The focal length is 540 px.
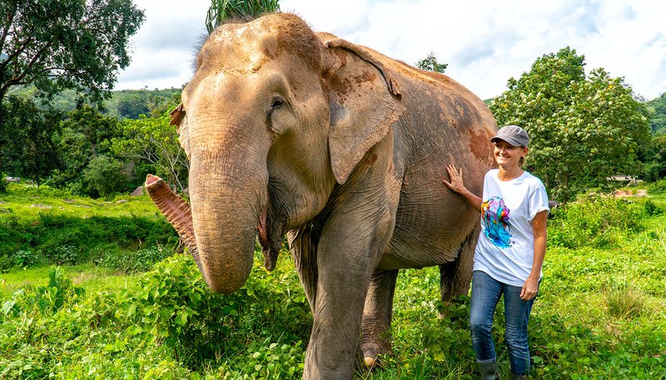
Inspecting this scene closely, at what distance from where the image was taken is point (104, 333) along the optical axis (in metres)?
4.63

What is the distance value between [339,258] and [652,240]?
9224 mm

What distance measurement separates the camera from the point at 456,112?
3.86 metres

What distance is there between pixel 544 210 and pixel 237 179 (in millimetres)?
1768

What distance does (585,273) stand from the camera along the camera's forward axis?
7.71m

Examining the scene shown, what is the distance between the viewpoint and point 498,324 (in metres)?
3.83

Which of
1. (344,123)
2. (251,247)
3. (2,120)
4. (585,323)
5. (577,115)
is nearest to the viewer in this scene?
(251,247)

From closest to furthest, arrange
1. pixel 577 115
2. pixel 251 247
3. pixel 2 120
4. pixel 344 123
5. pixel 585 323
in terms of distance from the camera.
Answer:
pixel 251 247, pixel 344 123, pixel 585 323, pixel 577 115, pixel 2 120

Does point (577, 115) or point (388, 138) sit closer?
point (388, 138)

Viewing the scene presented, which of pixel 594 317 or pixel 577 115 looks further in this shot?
pixel 577 115

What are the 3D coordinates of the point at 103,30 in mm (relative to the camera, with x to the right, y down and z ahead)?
(-6389, -4453, 14961)

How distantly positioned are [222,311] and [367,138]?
2.16 m

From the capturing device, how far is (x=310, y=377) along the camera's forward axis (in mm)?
2932

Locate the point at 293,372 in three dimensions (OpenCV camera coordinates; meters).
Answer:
(-0.26, 1.18, 3.47)

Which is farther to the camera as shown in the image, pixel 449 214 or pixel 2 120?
pixel 2 120

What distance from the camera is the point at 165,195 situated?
8.59 ft

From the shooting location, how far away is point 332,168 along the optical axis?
2.65 m

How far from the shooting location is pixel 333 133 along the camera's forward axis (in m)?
2.67

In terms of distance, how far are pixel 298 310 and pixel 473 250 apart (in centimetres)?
151

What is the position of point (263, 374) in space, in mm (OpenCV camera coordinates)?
(-462, 1227, 3566)

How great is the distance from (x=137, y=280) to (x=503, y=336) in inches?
113

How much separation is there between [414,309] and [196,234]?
3.54m

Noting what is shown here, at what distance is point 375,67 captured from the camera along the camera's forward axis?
9.84 ft
